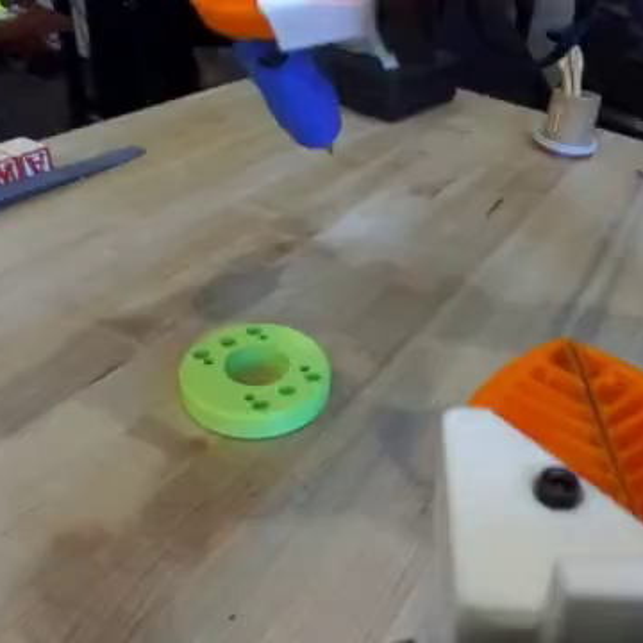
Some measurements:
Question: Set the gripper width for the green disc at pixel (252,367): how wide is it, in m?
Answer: 0.084m

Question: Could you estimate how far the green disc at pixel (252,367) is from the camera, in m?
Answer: 0.408m

